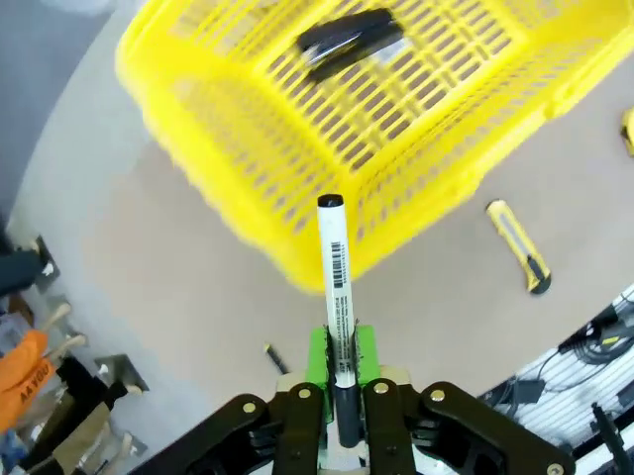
Euclidean point x=464, y=127–the marker seen at x=334, y=279 - 21 centimeters
farther from camera (the marker seen at x=334, y=279 vs point x=543, y=447) - the marker seen at x=334, y=279
point x=87, y=426 → point x=105, y=132 length - 162 centimeters
point x=24, y=149 distance from viewpoint - 158 centimeters
farther-by point x=105, y=132 vs point x=597, y=187 - 107 centimeters
